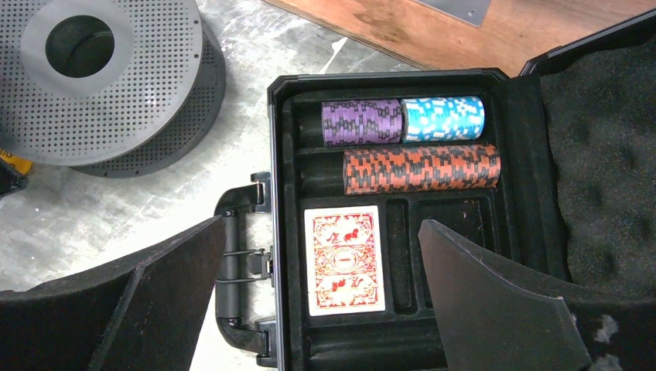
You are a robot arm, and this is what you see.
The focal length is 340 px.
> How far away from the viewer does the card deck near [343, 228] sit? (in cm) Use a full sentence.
The z-distance from the camera to the card deck near [343, 228] is 29.5 centimeters.
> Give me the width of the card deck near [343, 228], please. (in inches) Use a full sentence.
The card deck near [343, 228] measures 2.5 inches across.
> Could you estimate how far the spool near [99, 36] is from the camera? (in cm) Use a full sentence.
From where the picture was taken, the spool near [99, 36] is about 29.8 centimeters away.
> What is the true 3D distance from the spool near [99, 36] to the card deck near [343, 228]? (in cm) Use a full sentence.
The straight-line distance between the spool near [99, 36] and the card deck near [343, 228] is 27.7 centimeters.
